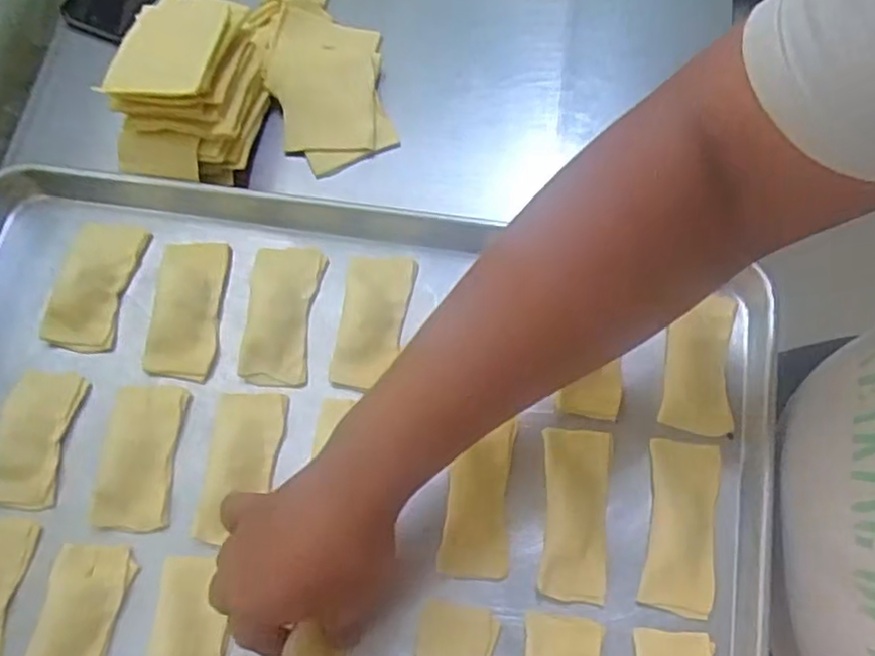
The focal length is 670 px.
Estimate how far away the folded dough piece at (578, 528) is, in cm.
43.9
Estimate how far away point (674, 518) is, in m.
0.424
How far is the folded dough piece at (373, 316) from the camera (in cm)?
48.3
